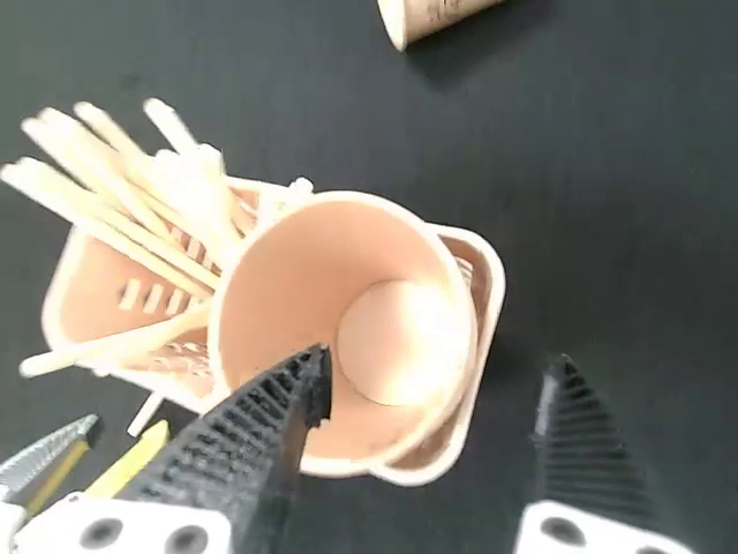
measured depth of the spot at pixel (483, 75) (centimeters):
31.8
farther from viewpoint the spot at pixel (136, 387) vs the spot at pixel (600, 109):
spot at pixel (136, 387)
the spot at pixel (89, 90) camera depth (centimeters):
38.5
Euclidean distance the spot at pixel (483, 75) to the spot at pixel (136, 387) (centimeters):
30.0
